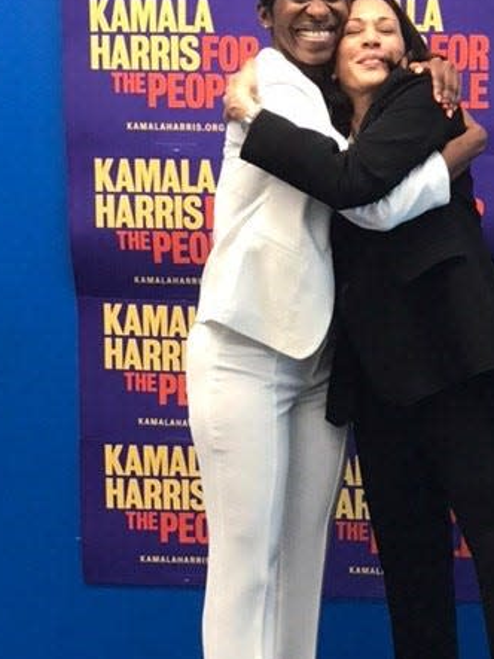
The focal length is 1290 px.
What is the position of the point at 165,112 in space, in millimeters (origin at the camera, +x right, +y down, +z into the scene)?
(-156, -422, 2554)

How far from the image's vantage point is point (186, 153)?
2.55 m

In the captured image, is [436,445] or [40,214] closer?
[436,445]

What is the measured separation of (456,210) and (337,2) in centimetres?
37

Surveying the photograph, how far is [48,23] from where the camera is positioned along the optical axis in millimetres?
2587

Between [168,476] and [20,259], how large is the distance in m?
0.53

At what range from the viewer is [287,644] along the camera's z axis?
2240 millimetres

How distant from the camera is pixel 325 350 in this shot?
7.04 ft

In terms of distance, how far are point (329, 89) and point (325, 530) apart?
74 cm

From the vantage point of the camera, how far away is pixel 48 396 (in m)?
2.69

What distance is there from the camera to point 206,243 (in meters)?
2.56

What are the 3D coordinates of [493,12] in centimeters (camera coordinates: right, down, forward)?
(46, -59, 241)

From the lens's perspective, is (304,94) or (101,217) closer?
(304,94)

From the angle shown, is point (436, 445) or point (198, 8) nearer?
point (436, 445)

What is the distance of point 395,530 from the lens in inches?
84.8

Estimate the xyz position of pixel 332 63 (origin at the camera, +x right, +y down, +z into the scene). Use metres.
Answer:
(0.14, -0.42, 2.07)

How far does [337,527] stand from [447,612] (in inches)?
17.9

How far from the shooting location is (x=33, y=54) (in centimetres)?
260

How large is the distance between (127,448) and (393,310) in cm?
85

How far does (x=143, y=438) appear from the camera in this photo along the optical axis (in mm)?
2654

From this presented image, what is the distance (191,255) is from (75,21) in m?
0.50
